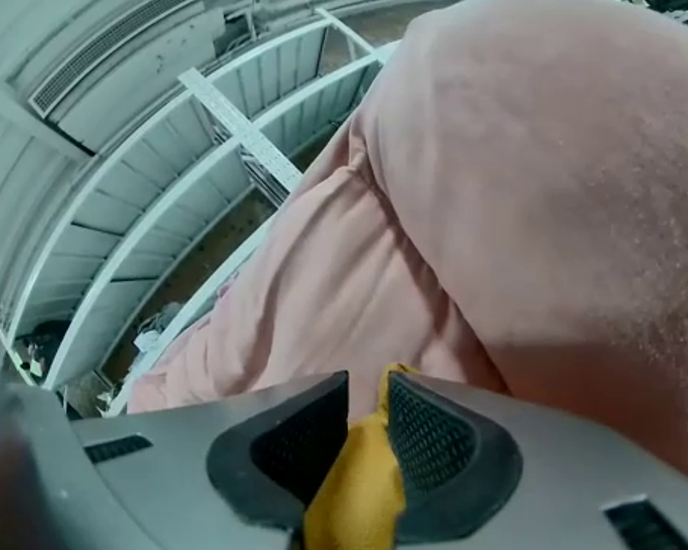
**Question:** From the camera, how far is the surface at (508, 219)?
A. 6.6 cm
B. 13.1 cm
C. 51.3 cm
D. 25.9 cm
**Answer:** A

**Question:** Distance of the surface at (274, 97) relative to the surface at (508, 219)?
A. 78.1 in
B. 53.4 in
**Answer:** A

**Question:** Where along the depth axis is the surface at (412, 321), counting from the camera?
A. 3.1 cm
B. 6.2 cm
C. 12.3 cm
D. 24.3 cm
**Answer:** C

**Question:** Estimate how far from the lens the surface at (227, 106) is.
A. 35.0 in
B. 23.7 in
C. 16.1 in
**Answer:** A

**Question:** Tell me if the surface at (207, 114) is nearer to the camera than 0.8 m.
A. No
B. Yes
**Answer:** A

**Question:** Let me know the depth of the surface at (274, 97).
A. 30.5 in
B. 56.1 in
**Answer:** B

